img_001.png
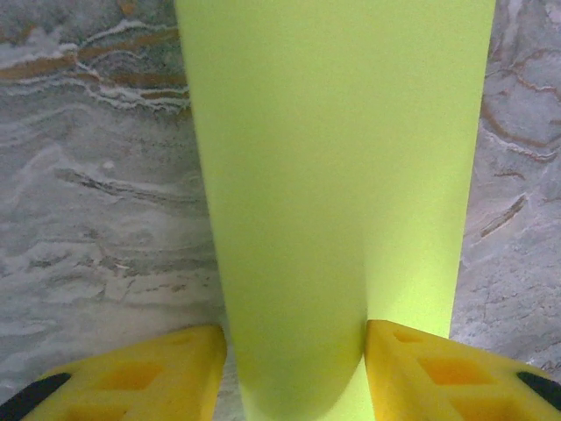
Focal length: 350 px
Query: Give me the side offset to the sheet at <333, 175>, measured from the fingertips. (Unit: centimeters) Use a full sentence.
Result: The off-center distance of the sheet at <333, 175> from the gripper centerline is 1.0 cm to the right.
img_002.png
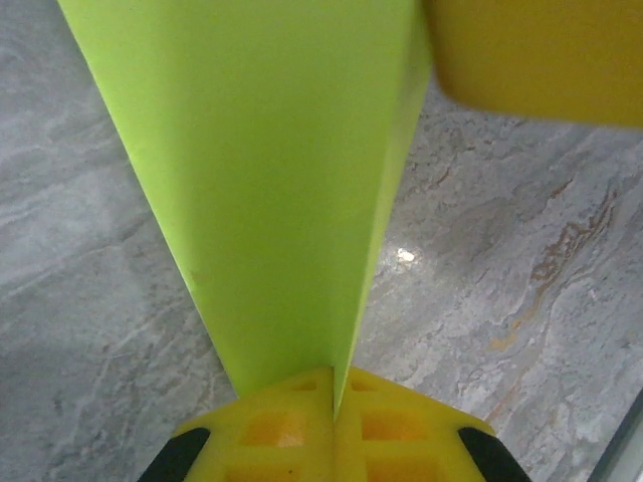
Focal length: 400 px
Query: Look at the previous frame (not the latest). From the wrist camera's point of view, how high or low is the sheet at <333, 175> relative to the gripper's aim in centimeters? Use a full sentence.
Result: The gripper's vertical error to the sheet at <333, 175>, expressed in its own frame, is 4.5 cm up.
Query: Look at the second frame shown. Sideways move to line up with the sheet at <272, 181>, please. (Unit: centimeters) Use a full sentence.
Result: For the fingers to line up with the sheet at <272, 181>, the hand should shift 1.2 cm to the left.
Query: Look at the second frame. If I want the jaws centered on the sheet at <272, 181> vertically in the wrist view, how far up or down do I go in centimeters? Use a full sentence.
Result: For the arm to point straight at the sheet at <272, 181>, its up/down shift in the gripper's own frame is 4.9 cm up.
